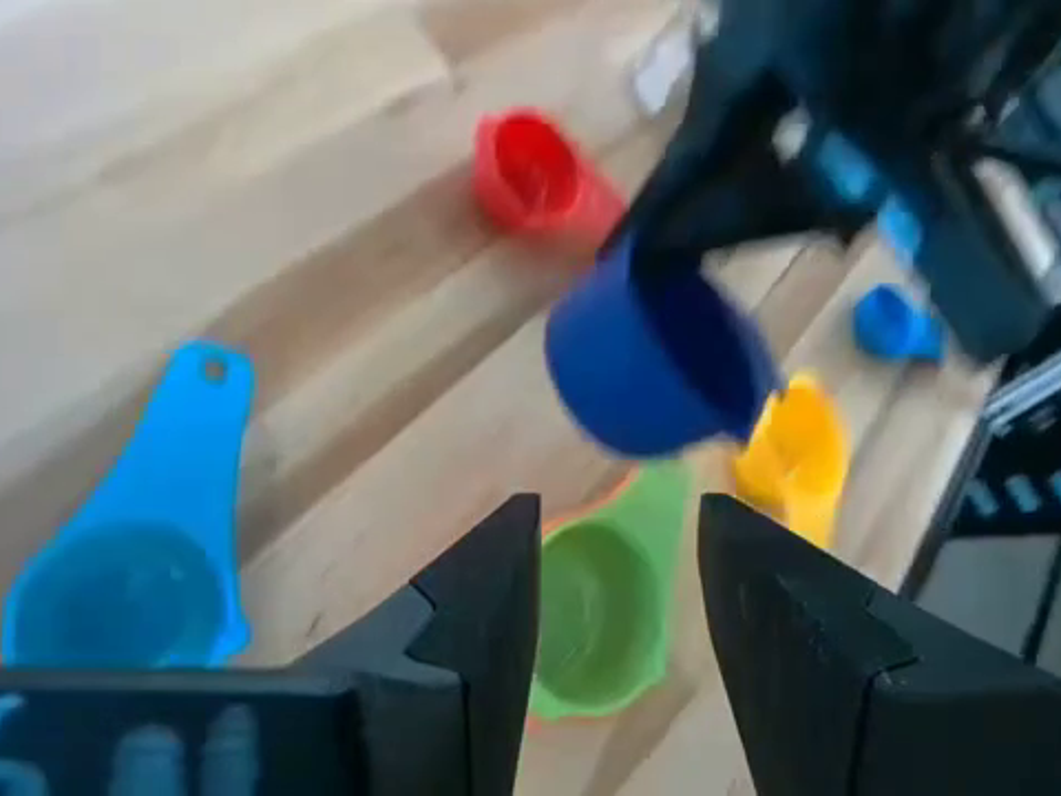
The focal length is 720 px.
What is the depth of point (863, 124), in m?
0.197
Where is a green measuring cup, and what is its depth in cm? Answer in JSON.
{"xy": [611, 549], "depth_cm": 35.4}
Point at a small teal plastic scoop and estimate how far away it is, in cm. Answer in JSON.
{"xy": [124, 595], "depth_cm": 24.9}
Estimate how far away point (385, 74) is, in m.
0.367
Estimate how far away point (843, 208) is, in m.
0.207
